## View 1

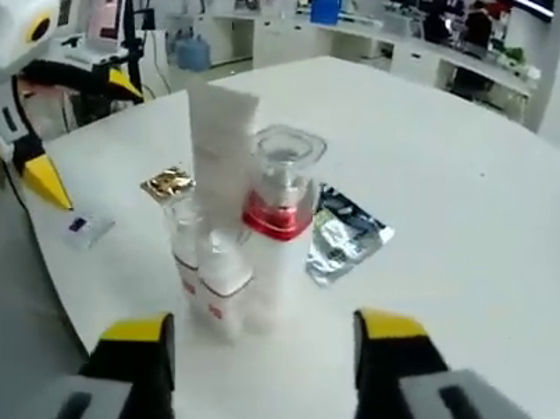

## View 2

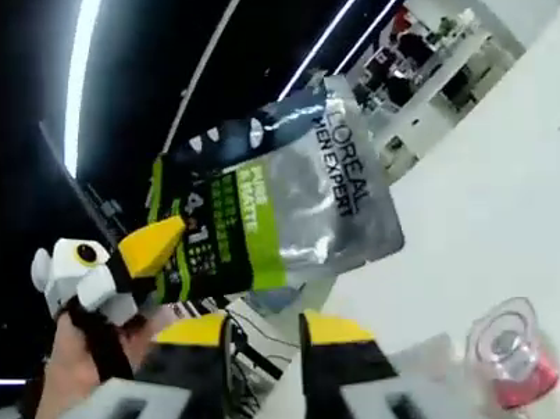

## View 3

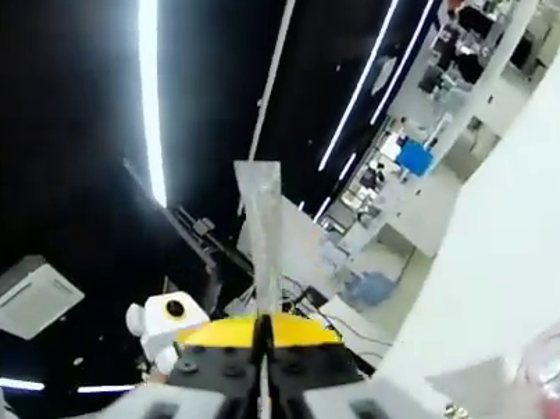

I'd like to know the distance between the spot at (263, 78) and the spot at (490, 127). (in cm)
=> 223.5 cm
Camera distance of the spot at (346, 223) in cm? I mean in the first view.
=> 33.8 cm
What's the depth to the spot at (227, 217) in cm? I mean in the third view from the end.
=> 17.2 cm
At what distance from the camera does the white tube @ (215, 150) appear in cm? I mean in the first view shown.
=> 16.7 cm
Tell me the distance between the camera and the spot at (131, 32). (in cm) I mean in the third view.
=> 139.7 cm
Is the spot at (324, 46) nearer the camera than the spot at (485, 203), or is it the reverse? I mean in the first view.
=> the spot at (485, 203)
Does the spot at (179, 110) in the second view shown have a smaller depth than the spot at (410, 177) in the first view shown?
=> nope
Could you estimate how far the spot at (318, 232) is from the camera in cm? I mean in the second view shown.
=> 15.0 cm
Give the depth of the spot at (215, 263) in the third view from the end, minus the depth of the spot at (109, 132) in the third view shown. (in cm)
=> -168.9 cm
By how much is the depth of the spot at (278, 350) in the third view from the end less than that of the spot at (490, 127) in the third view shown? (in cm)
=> 151.7 cm
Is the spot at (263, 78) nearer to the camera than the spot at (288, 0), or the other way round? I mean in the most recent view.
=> the spot at (288, 0)
